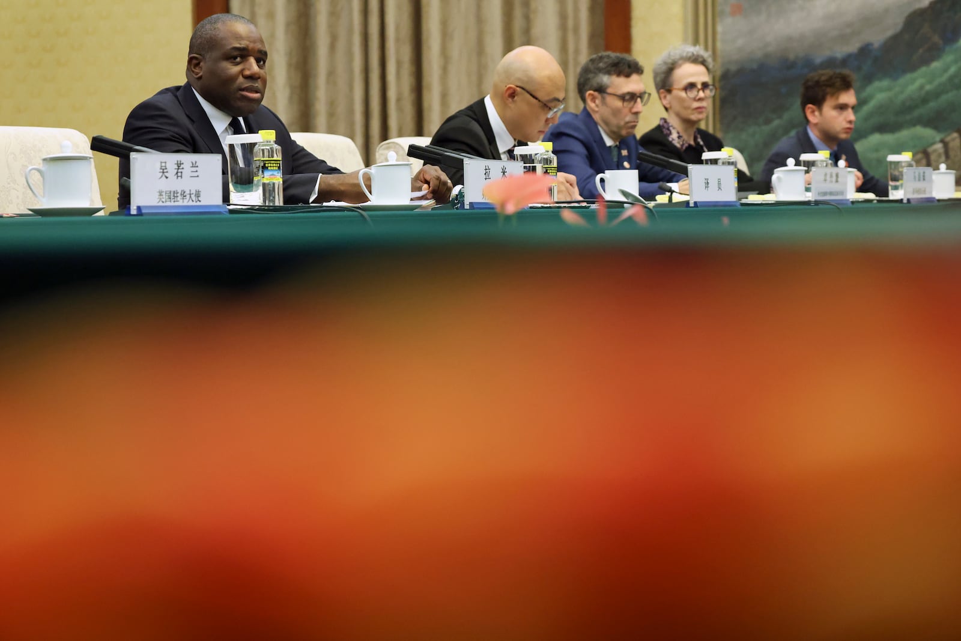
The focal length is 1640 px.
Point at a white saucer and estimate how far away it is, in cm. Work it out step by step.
Position in the image: (65, 211)
Edges: (28, 208), (102, 209)
Apparent size = sqrt((102 - 28)^2 + (209 - 208)^2) = 74 px
Real size ≈ 14.1 cm
Depth = focal length * real size / apparent size = 1640 * 14.1 / 74 = 312.5 cm
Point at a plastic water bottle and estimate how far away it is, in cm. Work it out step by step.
Position in the image: (269, 167)
Edges: (265, 129), (273, 203)
Apparent size = sqrt((273 - 265)^2 + (203 - 129)^2) = 74 px
Real size ≈ 17.0 cm
Depth = focal length * real size / apparent size = 1640 * 17.0 / 74 = 376.8 cm
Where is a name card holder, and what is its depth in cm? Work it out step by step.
Position in the image: (176, 184)
Edges: (131, 182), (221, 184)
Apparent size = sqrt((221 - 131)^2 + (184 - 182)^2) = 90 px
Real size ≈ 17.7 cm
Depth = focal length * real size / apparent size = 1640 * 17.7 / 90 = 322.5 cm
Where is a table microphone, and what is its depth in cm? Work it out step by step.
Position in the image: (116, 147)
Edges: (90, 143), (158, 153)
Apparent size = sqrt((158 - 90)^2 + (153 - 143)^2) = 69 px
Real size ≈ 14.8 cm
Depth = focal length * real size / apparent size = 1640 * 14.8 / 69 = 351.8 cm
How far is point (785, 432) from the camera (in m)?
2.390
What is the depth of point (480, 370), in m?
2.341
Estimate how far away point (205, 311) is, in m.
2.293
